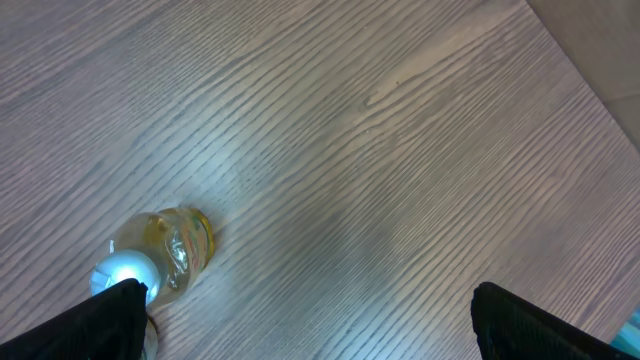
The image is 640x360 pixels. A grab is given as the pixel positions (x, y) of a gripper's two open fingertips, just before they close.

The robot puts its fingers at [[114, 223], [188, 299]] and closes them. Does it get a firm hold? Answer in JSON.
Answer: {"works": true}

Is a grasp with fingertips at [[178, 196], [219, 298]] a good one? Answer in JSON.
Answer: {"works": false, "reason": "misses"}

